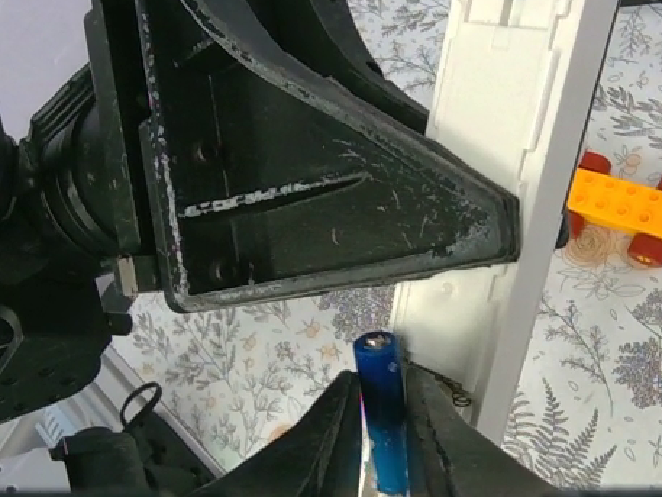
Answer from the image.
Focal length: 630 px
<question>Relative to the gripper, how far over to the left or right is the blue battery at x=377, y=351?</question>
<answer>Left 0.1 cm.</answer>
